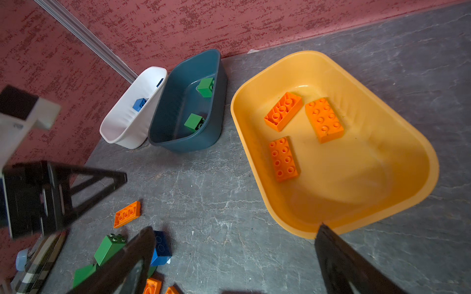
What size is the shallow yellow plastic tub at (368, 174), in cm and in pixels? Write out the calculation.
True size ≈ 24.1 cm
Opposite edges: (299, 51), (368, 224)
Size in pixels = √((368 − 299)² + (224 − 51)²) = 186 px
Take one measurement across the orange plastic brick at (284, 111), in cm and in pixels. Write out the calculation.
True size ≈ 3.8 cm
Opposite edges: (276, 104), (292, 118)
Size in pixels = √((292 − 276)² + (118 − 104)²) = 21 px
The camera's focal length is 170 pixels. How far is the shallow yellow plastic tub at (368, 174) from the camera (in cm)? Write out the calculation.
Distance from the camera = focal length × true size / size in pixels = 170 × 24.1 / 186 = 22.0 cm
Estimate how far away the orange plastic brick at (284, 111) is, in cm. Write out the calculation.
Distance from the camera = focal length × true size / size in pixels = 170 × 3.8 / 21 = 30.8 cm
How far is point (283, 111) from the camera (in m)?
0.28
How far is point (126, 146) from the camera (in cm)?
45.5
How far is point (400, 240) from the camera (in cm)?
17.6
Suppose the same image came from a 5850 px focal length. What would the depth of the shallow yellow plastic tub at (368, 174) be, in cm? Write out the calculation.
Distance from the camera = focal length × true size / size in pixels = 5850 × 24.1 / 186 = 758.0 cm
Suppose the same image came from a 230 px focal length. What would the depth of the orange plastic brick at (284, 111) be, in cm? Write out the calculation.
Distance from the camera = focal length × true size / size in pixels = 230 × 3.8 / 21 = 41.6 cm
